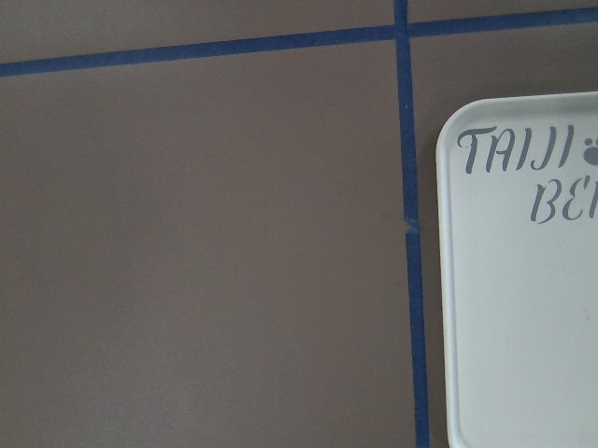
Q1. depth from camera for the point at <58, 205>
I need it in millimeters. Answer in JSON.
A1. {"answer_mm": 331}

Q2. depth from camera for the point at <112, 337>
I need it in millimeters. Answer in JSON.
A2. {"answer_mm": 335}

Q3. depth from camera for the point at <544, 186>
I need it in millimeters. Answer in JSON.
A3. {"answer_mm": 301}

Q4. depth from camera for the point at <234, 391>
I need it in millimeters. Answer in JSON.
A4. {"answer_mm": 330}

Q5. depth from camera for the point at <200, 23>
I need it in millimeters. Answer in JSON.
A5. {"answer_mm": 313}

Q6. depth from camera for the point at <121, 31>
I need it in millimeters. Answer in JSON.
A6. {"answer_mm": 318}

